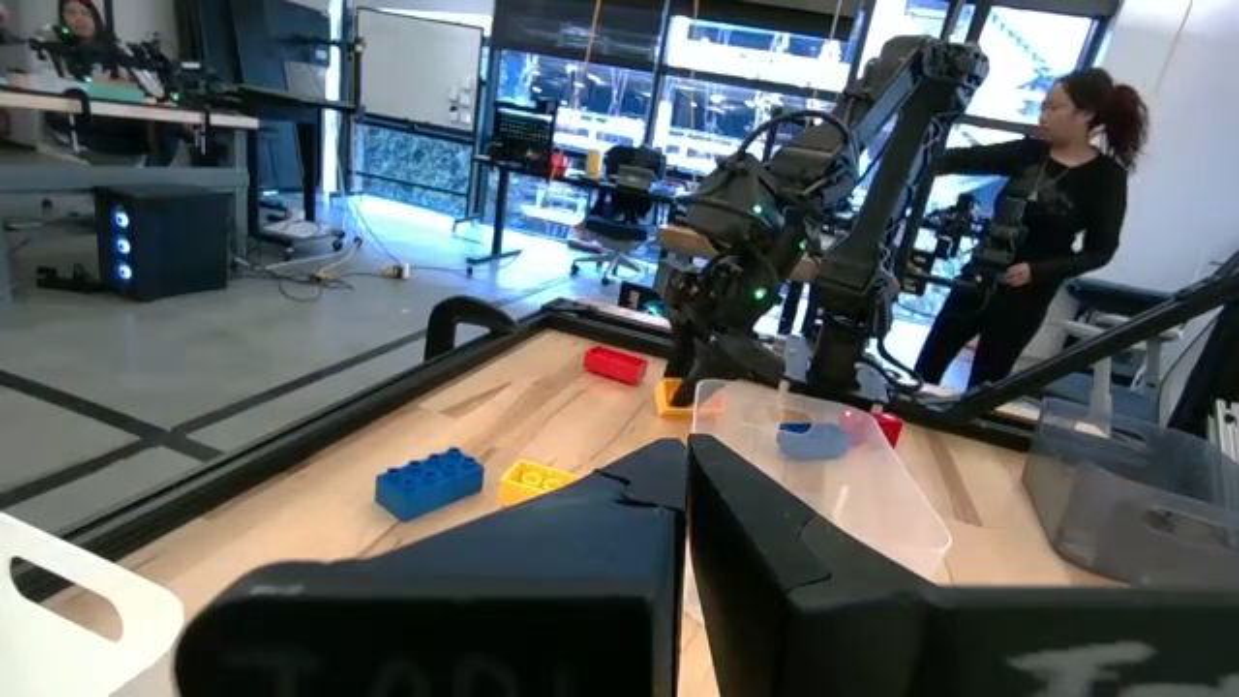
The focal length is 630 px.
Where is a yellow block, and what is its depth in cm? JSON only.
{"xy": [531, 477], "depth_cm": 43.5}
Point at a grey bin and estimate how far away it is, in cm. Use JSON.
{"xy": [1133, 529], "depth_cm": 46.4}
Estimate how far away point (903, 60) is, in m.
0.618
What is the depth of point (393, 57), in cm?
452.2
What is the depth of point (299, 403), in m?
2.229
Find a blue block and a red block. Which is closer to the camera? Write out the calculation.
Blue block: pixel (436, 481), depth ~ 41.3 cm
Red block: pixel (608, 364), depth ~ 69.8 cm
Comparison: 41.3 < 69.8
Closer: blue block
